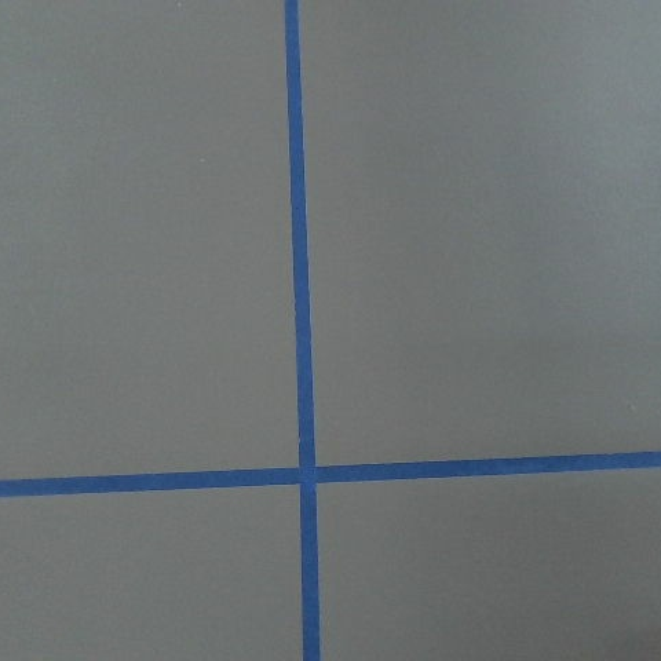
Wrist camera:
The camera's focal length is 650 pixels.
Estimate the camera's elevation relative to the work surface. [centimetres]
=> 40.8 cm
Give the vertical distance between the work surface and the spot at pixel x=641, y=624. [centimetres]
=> 0.0 cm
